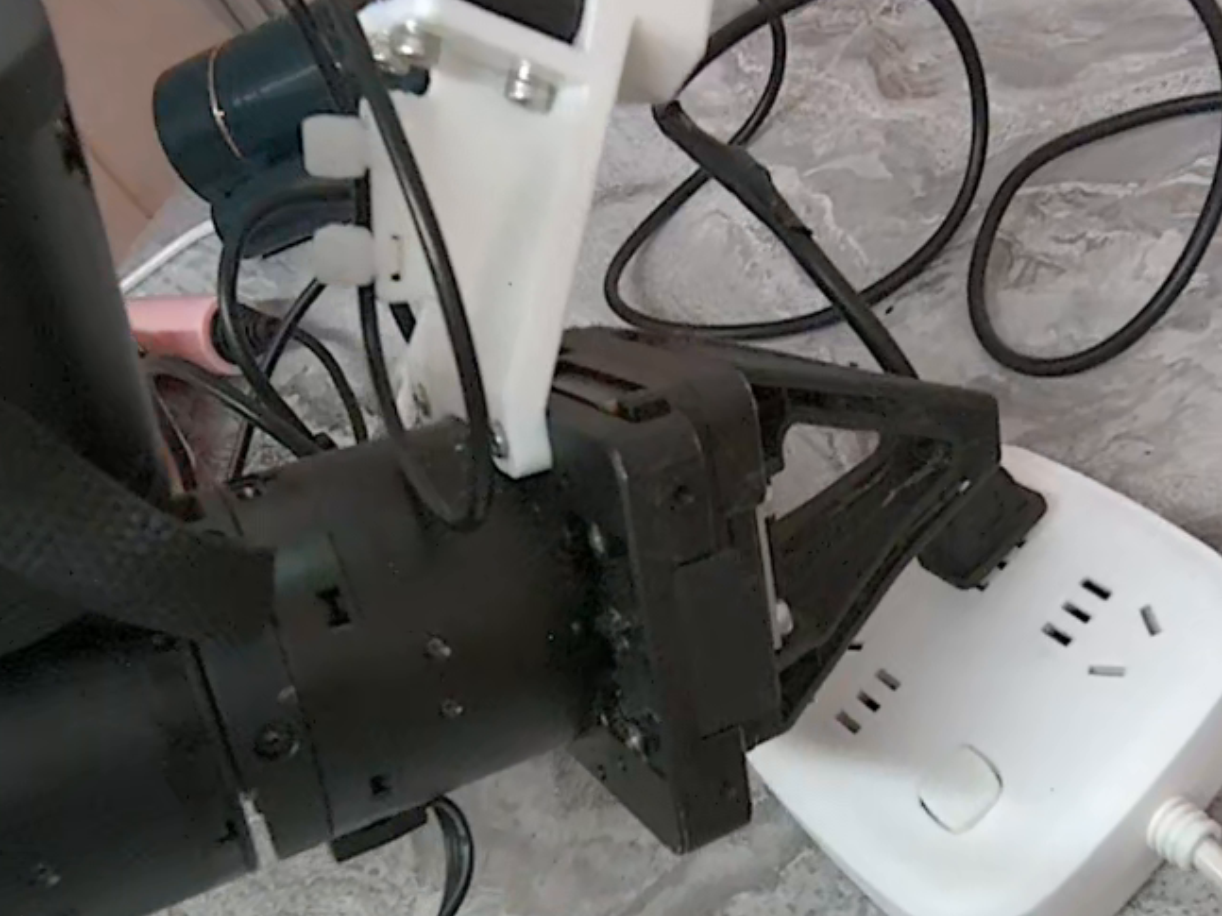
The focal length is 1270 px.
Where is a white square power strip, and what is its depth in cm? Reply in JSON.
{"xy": [1043, 703], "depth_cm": 26.6}
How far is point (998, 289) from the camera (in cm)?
38.4
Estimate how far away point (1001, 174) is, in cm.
41.3
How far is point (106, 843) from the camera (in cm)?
17.3
